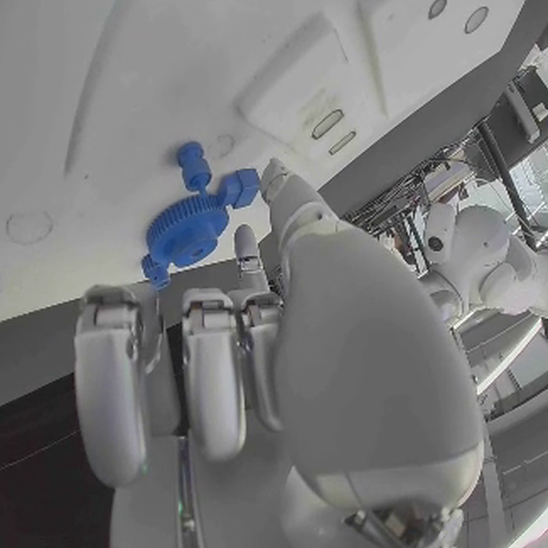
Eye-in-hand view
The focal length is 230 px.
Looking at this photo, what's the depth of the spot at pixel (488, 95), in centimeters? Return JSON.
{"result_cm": 22.5}
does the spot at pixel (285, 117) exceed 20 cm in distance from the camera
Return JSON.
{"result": false}
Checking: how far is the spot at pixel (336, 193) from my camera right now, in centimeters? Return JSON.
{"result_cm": 31.2}
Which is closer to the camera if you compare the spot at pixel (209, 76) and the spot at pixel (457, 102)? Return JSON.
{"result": "spot at pixel (209, 76)"}
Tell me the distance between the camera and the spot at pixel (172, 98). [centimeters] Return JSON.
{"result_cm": 7.4}
